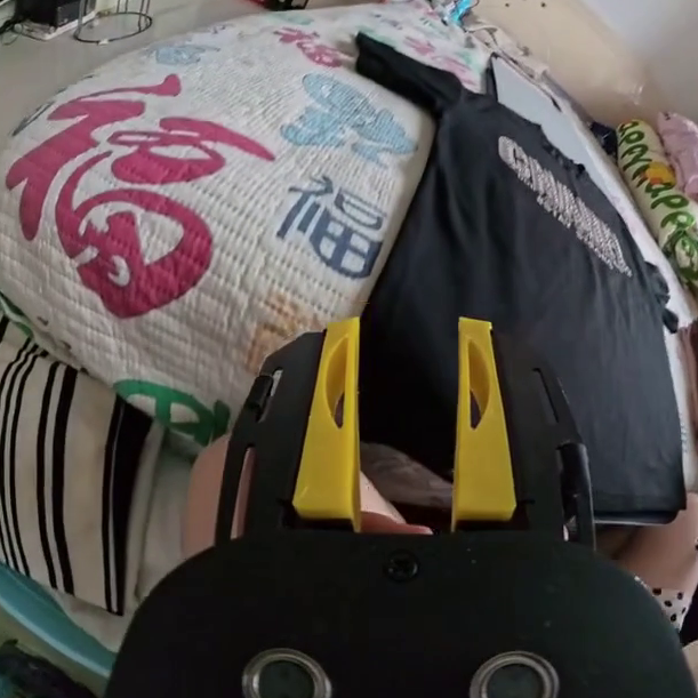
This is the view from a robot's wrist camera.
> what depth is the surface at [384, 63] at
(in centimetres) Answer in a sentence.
The distance between the lens and the surface at [384, 63] is 42.6 cm.
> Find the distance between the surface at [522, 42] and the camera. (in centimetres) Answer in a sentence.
The camera is separated from the surface at [522, 42] by 141.8 cm.
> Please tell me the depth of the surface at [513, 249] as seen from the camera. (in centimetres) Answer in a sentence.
As far as I can tell, the surface at [513, 249] is 37.0 cm from the camera.
